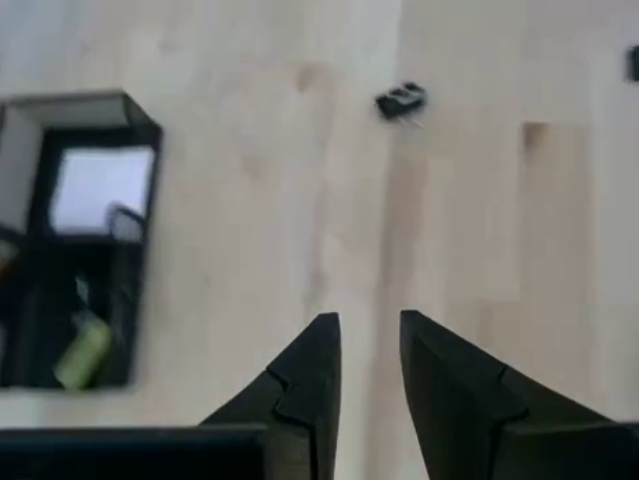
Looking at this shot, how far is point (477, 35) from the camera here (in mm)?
349

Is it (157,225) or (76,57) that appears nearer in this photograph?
(157,225)

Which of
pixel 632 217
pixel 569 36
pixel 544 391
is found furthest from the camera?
pixel 569 36

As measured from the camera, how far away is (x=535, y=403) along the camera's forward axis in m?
0.061

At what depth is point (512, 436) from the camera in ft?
0.178

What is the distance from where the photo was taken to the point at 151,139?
36.4 cm

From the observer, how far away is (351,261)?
12.51 inches

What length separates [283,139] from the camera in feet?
1.151

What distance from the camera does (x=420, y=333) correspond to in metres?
0.090

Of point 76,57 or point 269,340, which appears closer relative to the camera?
point 269,340

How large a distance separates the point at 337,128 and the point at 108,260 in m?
0.199

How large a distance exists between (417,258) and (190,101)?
224 mm

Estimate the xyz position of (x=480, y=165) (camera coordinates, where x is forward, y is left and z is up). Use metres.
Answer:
(0.321, -0.115, 0.053)

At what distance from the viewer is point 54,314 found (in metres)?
0.324

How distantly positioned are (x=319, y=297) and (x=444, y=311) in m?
0.085

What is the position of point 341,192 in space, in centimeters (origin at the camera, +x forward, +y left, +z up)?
(33.2, -1.6, 3.5)

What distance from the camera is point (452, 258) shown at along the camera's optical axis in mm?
307

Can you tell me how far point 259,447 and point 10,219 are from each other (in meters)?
0.382

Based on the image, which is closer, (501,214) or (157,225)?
(501,214)

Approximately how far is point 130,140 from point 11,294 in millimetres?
145

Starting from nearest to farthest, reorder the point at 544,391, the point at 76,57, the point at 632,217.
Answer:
the point at 544,391, the point at 632,217, the point at 76,57

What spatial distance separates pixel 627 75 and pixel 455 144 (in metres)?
0.134

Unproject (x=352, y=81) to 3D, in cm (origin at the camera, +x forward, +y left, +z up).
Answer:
(35.5, -2.6, 12.5)
